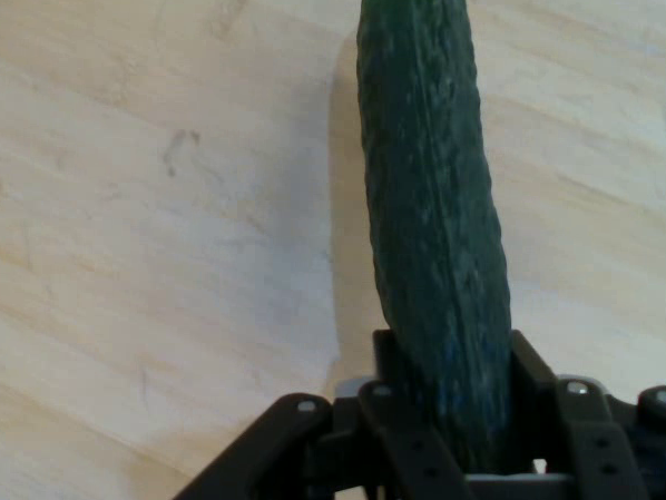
- At what distance from the camera does the point at <521, 50> appear? Tell me briefly.
- The depth at the point at <521, 50> is 0.287 meters.
- Do you think the point at <101, 331> or the point at <457, 351> is closer to the camera? Answer in a sentence.
- Of the point at <101, 331> and the point at <457, 351>, the lower depth value goes to the point at <457, 351>.
- Need depth of the point at <632, 226> from the camera. Answer in a sentence.
- The point at <632, 226> has a depth from the camera of 0.268 meters.
- The point at <510, 237> — depth? Answer in a sentence.
- The z-distance from the camera to the point at <510, 237> is 0.270 meters.
